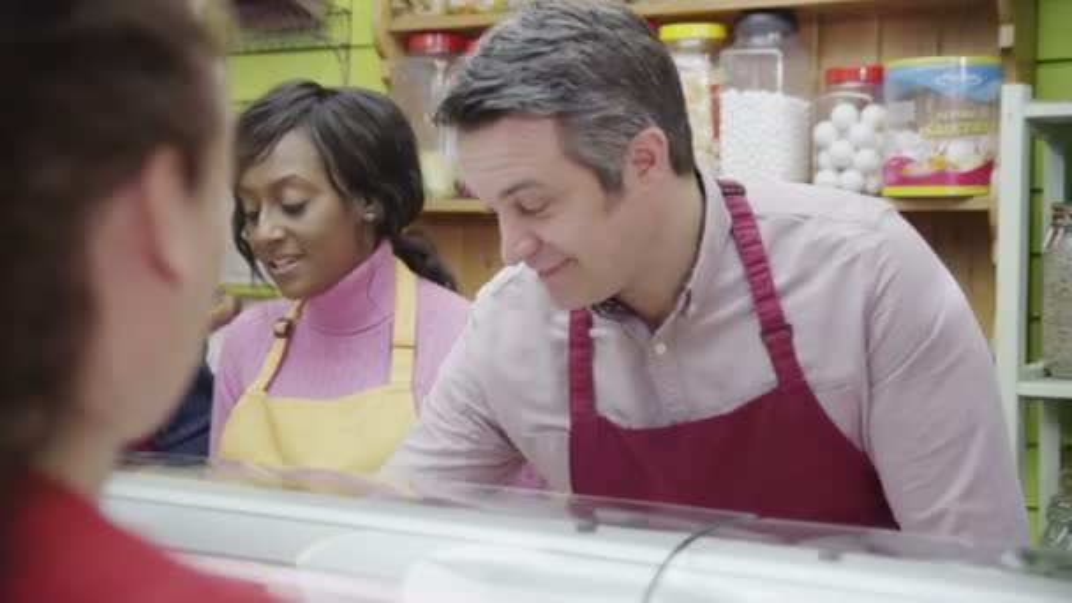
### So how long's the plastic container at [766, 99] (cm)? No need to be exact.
Approximately 25 cm.

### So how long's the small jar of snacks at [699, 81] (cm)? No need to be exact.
Approximately 23 cm.

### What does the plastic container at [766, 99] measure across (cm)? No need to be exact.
Roughly 14 cm.

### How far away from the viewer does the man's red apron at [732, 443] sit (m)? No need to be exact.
2.46 m or so.

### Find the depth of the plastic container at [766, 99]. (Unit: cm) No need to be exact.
333 cm from the camera.

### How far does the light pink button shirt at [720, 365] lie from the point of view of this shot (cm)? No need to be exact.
Looks like 245 cm.

